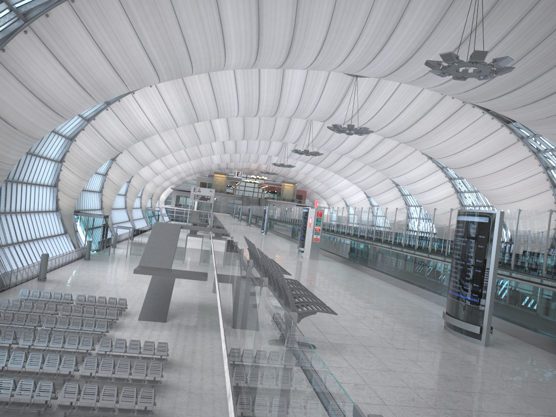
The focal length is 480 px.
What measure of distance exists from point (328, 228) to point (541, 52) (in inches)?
630

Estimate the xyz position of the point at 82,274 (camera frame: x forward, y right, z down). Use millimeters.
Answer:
(37019, -15049, 5072)

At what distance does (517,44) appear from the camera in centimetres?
2741

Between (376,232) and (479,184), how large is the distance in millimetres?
39050

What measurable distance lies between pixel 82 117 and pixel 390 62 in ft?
81.4

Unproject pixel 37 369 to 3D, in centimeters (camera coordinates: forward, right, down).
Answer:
(1690, -845, 565)

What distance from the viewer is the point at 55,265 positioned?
38120 millimetres

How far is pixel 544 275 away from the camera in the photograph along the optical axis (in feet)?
30.8

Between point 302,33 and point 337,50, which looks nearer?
point 302,33

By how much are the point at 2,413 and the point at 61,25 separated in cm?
1781

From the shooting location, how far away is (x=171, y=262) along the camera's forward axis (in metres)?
25.9

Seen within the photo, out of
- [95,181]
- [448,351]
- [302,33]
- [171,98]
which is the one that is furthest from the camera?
[95,181]

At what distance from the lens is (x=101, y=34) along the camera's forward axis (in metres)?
24.4

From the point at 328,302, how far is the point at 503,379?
3.79m

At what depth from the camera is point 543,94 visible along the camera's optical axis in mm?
30986

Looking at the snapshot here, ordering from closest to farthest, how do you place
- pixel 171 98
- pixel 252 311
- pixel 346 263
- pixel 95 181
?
pixel 252 311 → pixel 346 263 → pixel 171 98 → pixel 95 181

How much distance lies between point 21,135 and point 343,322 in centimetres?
2632

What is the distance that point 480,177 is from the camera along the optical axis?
51481 millimetres

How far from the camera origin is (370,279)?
13.1m

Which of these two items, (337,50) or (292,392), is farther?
(337,50)

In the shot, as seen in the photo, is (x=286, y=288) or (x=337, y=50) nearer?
(x=286, y=288)

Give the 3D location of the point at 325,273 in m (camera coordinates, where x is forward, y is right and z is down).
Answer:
(13.16, 1.30, 1.79)

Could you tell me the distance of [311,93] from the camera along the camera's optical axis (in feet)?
146
